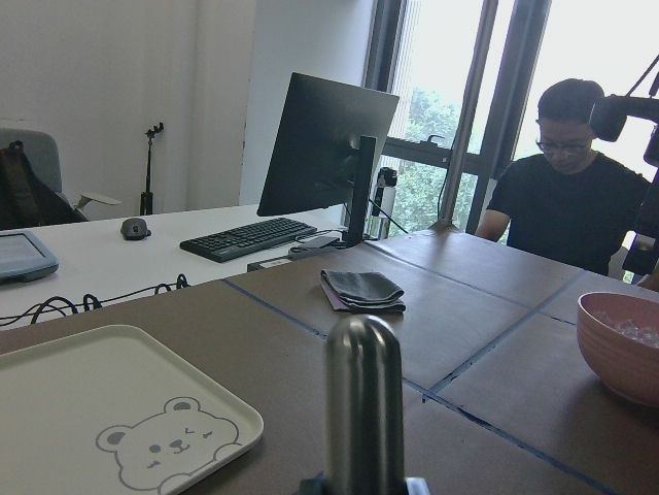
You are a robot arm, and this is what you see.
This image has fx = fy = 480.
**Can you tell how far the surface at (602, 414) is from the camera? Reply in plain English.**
Roughly 22.6 inches from the viewpoint.

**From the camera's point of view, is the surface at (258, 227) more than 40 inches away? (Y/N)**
Y

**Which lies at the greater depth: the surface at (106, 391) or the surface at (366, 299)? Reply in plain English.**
The surface at (366, 299) sits farther back.

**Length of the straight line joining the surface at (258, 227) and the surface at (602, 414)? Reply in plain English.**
It's about 41.7 inches.

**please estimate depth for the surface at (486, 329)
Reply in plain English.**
Close to 30.1 inches.

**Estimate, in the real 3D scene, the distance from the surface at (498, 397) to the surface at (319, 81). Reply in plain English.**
Close to 29.6 inches.

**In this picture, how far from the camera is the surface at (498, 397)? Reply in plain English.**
Close to 22.7 inches.

